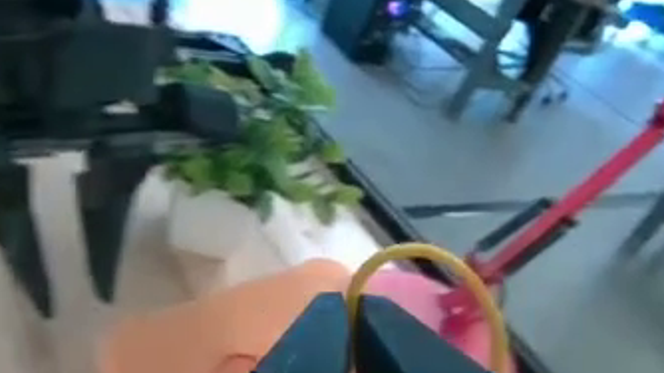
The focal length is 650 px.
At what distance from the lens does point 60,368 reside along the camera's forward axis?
364 millimetres

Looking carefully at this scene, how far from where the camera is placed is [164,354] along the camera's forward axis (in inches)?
14.21

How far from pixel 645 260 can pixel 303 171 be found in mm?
2949

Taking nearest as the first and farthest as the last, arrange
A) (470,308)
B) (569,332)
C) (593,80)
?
(470,308) < (569,332) < (593,80)

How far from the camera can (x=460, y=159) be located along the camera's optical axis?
127.64 inches

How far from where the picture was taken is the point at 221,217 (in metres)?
0.460

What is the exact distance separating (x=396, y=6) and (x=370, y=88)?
19.18 inches

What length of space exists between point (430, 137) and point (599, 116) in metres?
1.844

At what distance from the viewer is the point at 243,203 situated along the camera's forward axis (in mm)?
444

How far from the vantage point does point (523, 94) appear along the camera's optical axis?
3.995 m

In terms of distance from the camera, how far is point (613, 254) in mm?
2937

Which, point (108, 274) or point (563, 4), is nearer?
point (108, 274)

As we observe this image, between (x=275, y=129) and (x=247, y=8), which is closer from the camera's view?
(x=275, y=129)

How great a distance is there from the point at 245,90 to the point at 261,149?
49 mm

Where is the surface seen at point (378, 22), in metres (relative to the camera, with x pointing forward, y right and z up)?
(3.661, 0.252, 0.906)

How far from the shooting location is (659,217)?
3.014 m

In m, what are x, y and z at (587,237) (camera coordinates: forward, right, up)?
(2.989, 1.153, -0.232)

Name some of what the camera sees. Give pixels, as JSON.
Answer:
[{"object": "yellow rubber band", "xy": [414, 268]}]
